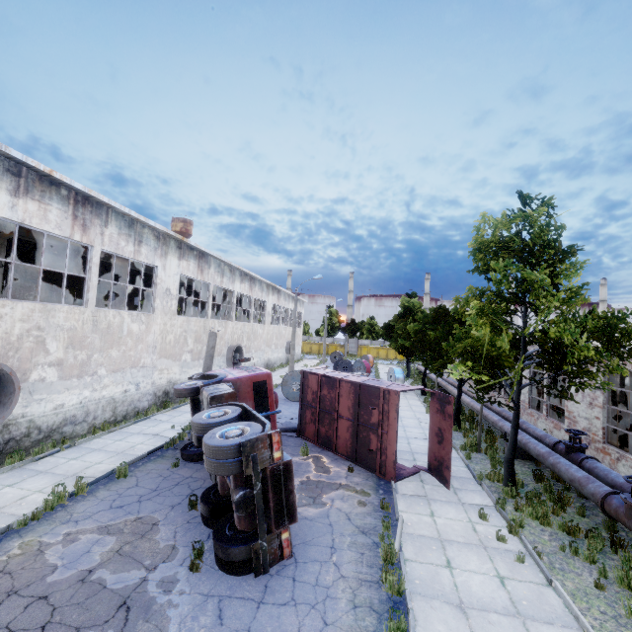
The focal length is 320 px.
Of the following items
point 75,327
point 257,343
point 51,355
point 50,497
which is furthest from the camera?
point 257,343

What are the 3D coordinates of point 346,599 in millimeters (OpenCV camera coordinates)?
(566, 5331, 5934)

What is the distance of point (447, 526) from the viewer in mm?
8445

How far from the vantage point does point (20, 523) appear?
7367 mm

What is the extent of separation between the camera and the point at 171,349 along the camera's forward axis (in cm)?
1886

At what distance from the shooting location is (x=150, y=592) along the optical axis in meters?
5.85

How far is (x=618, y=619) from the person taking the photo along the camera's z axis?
587 centimetres

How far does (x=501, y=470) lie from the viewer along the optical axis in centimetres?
1127

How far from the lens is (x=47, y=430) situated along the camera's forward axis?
38.9 ft

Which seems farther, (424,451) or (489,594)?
(424,451)

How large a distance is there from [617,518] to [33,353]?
18.1 metres

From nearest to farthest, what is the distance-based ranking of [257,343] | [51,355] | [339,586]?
[339,586] < [51,355] < [257,343]

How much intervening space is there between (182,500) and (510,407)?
10291mm

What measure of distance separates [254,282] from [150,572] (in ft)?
86.6

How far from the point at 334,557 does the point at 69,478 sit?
8472mm

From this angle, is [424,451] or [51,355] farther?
[424,451]

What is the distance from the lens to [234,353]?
27.9 metres

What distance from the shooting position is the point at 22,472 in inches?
392

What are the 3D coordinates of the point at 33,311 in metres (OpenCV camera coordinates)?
(-9.95, -0.16, 11.12)

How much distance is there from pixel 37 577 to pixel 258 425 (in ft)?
15.9

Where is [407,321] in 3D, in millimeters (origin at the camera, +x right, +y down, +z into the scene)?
(7909, 470, 27359)

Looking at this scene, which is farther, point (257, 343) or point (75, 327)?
point (257, 343)

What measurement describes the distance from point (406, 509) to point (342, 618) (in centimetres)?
426
